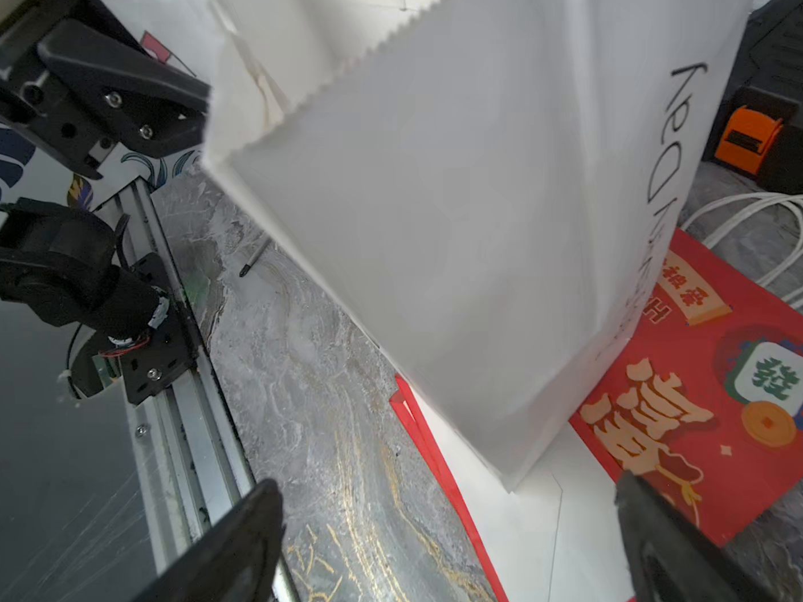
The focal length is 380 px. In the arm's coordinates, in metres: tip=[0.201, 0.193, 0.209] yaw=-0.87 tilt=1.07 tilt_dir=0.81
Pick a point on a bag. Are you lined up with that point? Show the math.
Bag: at (510, 110)
Spot straight below the gripper: (516, 540)
Offset right in the picture ~ 0.023 m
Offset up in the picture ~ 0.059 m
Picture right, in the arm's axes = (cos(yaw), sin(yaw)) = (cos(-0.87), sin(-0.87)) = (0.645, -0.764)
Picture up, in the arm's axes = (-sin(yaw), cos(yaw)) = (0.764, 0.645)
Move = offset right * picture right + offset up * picture up = 0.023 * (0.645, -0.764) + 0.059 * (0.764, 0.645) = (0.060, 0.020) m
Goal = tip + move = (0.201, 0.193) + (0.060, 0.020) = (0.261, 0.213) m
Length of the move = sqrt(0.060**2 + 0.020**2) = 0.063 m
Lined up (within 0.02 m)? 0.063 >= 0.02, so no
